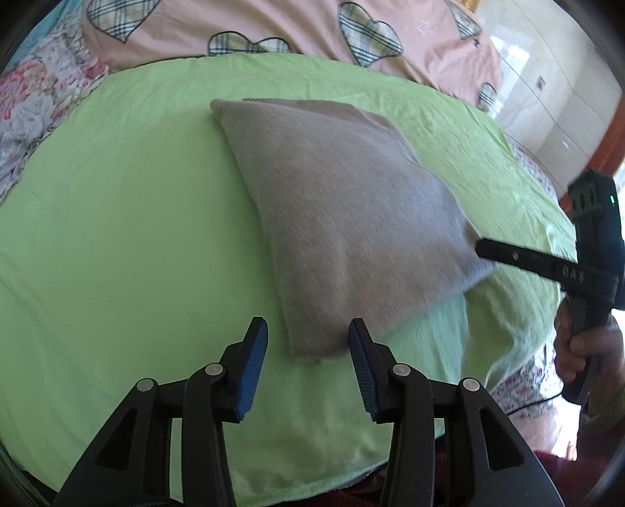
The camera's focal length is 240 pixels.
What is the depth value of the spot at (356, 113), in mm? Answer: I'd say 246 mm.
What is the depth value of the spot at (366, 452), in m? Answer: 0.135 m.
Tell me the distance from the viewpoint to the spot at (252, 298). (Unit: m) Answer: Looks like 0.168 m.
